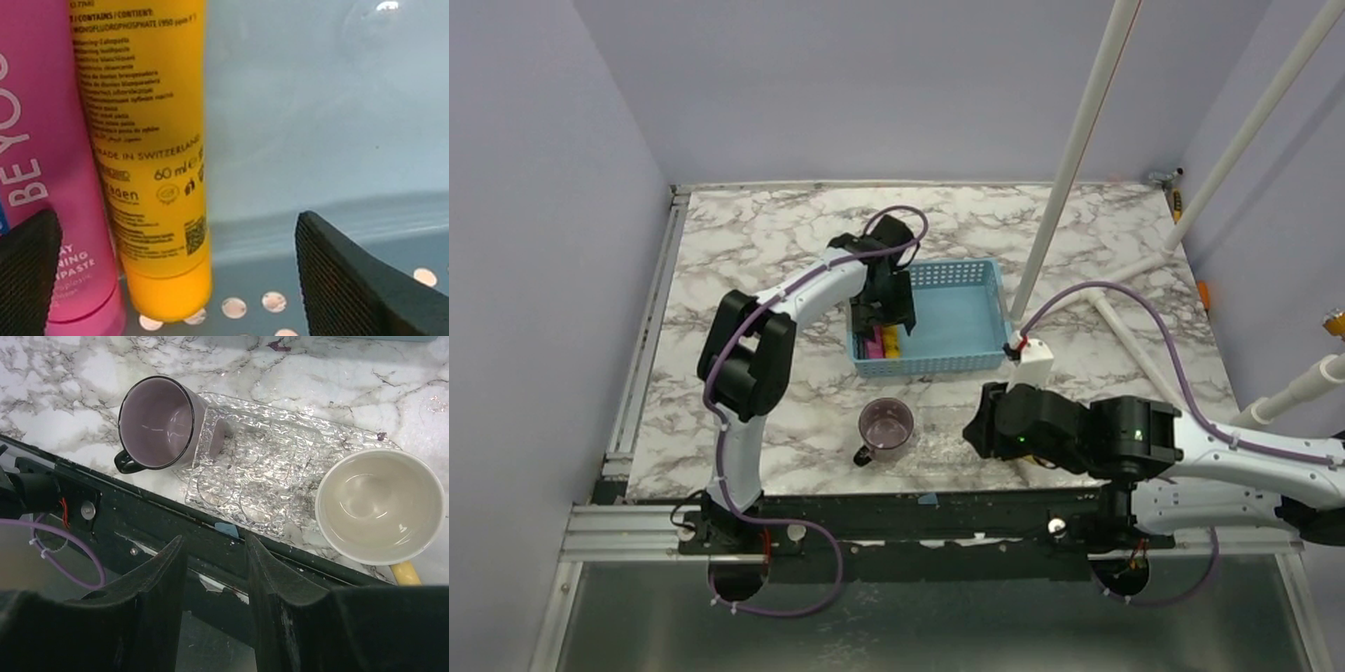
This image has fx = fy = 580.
(1) Tell me the distance from the viewpoint to the spot at (114, 259).
Options: 54.3 inches | 27.4 inches | 13.8 inches | 6.9 inches
Solution: 6.9 inches
(2) I'd like the distance from the camera to the spot at (187, 275).
Options: 23.3 inches | 7.0 inches | 3.8 inches | 12.8 inches
Solution: 7.0 inches
(3) I'd like the distance from the camera to the spot at (171, 154).
Options: 0.8 inches | 5.9 inches | 3.0 inches | 1.5 inches
Solution: 5.9 inches
(4) How far off is the spot at (48, 121) from whoever took this picture?
Options: 17.1 inches | 31.3 inches | 9.4 inches | 5.1 inches
Solution: 5.1 inches
(5) Find the distance between the spot at (306, 69) and the camera.
Options: 13.2 inches | 6.8 inches
Solution: 6.8 inches
(6) Given 3 inches, is the spot at (149, 45) nearer the camera than that?
Options: Yes | No
Solution: No
(7) depth from camera for the spot at (57, 262)
Options: 3.8 inches | 5.8 inches
Solution: 5.8 inches
